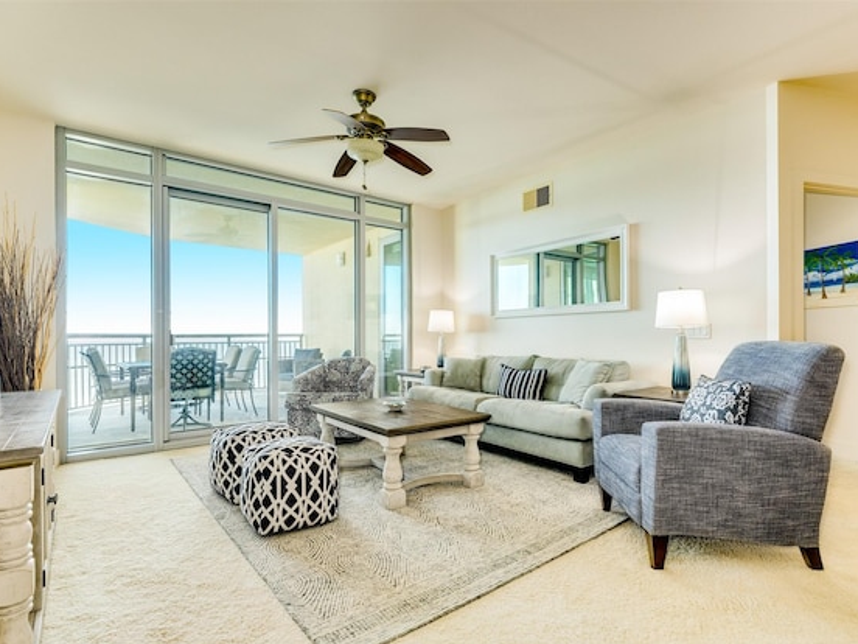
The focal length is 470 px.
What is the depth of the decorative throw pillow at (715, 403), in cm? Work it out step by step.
Endpoints: (684, 401), (750, 400)
True size: about 32.5 cm
Apparent size = sqrt((750 - 684)^2 + (401 - 400)^2) = 66 px
Depth = focal length * true size / apparent size = 470 * 32.5 / 66 = 231.4 cm
